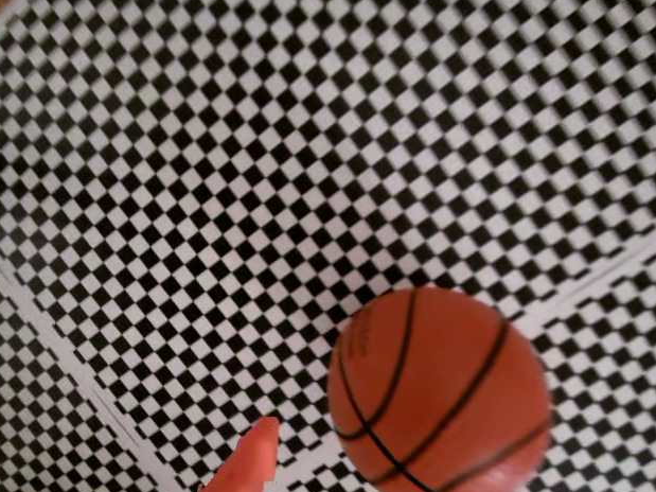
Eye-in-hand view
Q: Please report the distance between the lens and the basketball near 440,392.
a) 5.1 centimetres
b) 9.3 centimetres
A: b
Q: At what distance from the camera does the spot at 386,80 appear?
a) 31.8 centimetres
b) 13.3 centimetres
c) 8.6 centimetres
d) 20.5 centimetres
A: b
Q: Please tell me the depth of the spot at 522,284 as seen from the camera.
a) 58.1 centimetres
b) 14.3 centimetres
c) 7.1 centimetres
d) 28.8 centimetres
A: b
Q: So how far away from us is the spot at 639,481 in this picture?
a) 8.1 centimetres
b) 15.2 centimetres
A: b
